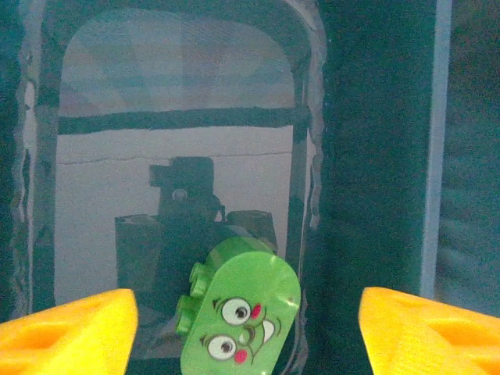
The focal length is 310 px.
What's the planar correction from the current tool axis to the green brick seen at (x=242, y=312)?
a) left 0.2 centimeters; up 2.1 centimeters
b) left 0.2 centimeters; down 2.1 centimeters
b) left 0.2 centimeters; down 2.1 centimeters
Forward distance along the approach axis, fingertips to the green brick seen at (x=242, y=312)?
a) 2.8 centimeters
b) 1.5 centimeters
b) 1.5 centimeters
